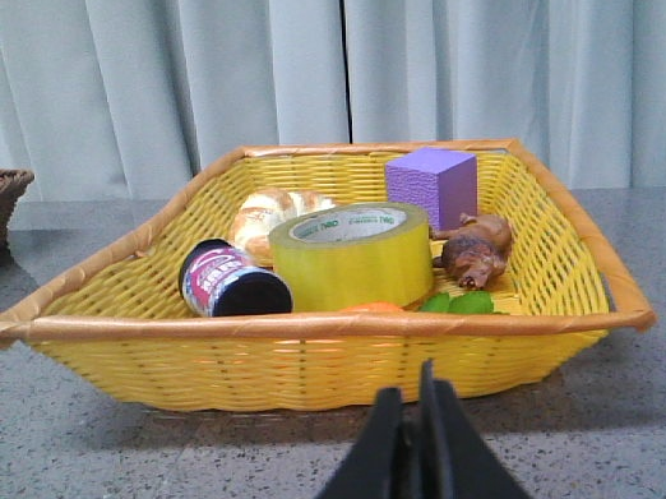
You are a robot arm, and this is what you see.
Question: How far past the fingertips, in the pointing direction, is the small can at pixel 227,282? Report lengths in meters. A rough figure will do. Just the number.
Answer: 0.22

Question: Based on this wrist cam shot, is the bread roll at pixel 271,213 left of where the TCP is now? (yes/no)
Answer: Yes

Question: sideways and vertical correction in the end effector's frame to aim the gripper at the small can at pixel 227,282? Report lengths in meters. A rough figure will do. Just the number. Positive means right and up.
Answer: (-0.10, -0.06)

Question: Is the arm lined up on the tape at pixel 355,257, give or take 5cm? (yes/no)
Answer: No

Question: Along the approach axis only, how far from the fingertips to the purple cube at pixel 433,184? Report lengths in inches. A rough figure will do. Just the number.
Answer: 16

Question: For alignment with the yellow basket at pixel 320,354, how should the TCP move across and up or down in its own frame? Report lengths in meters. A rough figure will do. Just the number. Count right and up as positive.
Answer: (-0.04, -0.06)

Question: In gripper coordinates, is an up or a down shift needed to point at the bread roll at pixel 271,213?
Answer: down

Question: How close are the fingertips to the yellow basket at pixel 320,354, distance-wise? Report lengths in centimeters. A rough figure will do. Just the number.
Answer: 16

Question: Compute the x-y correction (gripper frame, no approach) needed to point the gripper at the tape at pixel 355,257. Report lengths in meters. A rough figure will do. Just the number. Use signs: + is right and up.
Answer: (-0.04, -0.06)

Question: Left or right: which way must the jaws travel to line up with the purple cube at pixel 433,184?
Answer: right

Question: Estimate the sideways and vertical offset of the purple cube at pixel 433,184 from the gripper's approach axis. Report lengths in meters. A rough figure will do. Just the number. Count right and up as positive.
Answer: (0.02, -0.05)

